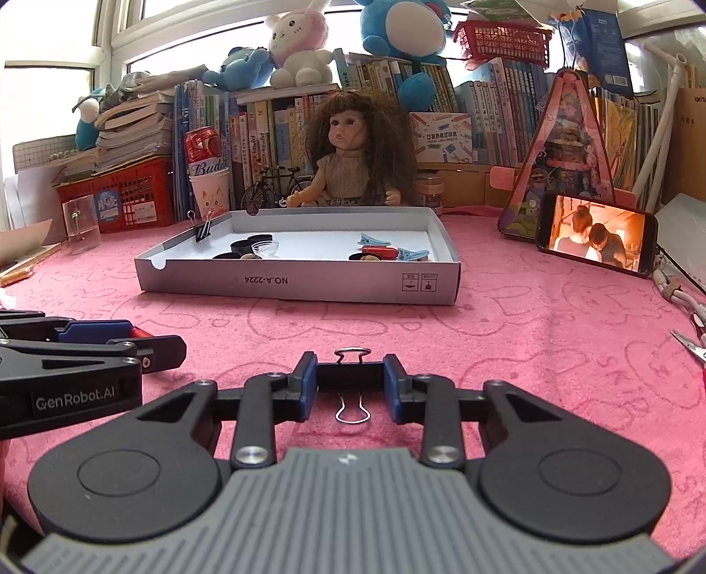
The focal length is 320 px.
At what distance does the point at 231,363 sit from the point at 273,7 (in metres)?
0.872

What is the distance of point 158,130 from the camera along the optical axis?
0.538 metres

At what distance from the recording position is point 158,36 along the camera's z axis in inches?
25.44

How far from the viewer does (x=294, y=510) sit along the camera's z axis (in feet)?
0.139

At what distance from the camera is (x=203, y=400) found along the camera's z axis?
0.075m

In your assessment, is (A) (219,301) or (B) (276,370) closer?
(B) (276,370)

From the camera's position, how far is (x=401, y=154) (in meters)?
0.481

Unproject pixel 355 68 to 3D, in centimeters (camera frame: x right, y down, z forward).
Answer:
(1.3, -43.3, 57.3)

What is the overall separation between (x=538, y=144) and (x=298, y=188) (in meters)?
0.438

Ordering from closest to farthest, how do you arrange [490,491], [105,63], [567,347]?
[490,491]
[567,347]
[105,63]

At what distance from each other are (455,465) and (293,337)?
176 mm

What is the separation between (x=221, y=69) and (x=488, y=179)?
0.609 m

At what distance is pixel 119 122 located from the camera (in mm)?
527

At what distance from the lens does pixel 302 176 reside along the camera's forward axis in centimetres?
61.8

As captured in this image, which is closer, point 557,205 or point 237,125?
point 557,205

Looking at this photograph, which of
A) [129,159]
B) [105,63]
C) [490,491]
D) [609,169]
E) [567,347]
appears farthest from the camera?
[105,63]

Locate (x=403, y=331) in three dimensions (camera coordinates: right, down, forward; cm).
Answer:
(3.7, 3.5, 22.2)

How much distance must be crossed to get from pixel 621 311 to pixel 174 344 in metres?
0.348

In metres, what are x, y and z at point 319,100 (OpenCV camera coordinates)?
(-0.057, -0.354, 0.575)

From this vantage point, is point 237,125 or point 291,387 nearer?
point 291,387

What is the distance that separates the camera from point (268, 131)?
0.604m

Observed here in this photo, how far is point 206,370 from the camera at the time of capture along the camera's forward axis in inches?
7.20

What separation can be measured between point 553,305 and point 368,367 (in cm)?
19.5
